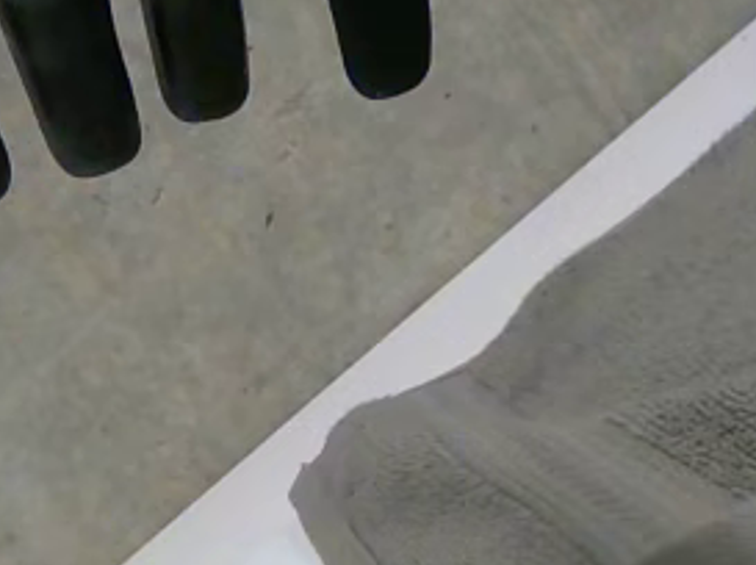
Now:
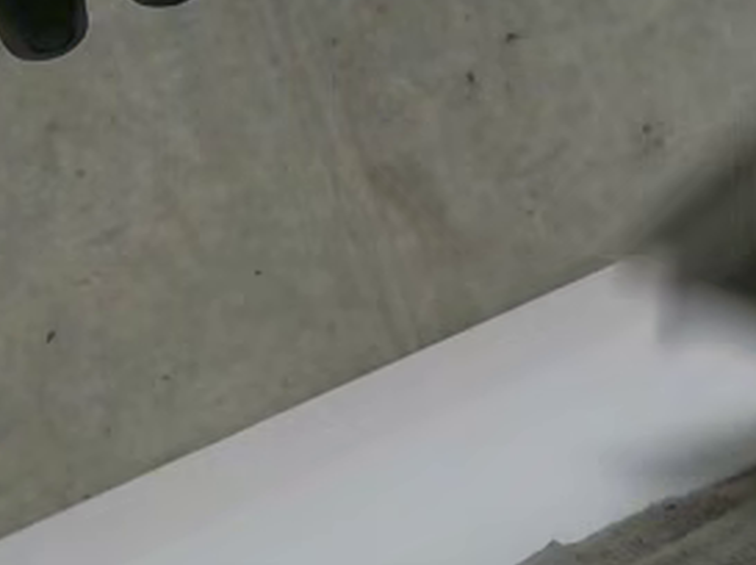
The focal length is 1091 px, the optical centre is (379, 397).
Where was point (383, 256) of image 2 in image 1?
[567, 38]
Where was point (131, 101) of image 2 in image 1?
out of view
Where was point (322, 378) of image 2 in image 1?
[540, 182]
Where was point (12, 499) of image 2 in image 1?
[280, 386]
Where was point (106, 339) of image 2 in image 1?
[322, 205]
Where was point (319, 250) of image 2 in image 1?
[502, 52]
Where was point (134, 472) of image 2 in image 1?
[385, 328]
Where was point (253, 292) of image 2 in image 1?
[448, 115]
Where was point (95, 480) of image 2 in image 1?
[351, 346]
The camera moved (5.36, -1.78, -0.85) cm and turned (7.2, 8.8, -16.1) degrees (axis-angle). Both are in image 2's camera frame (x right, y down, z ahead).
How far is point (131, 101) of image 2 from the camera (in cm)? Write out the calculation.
In image 1: out of view, so can't triangulate
Depth ~ 64.0 cm
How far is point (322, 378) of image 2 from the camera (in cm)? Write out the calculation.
In image 1: (540, 182)
Lens distortion: small
Corrected for the turn = (540, 182) rotated by (-7.2, -8.8, 16.1) degrees = (405, 350)
Shift in x = 405 - 322 = 83 px
Pixels from centre = 405 - 379 = 26 px
Depth = (focal length * move right - pixels from centre * move ahead) / shift = (1091 * 5.36 - 26 * (-0.85)) / 83 = (5847.76 - (-22.1)) / 83 = 5869.86 / 83 = 70.7 cm
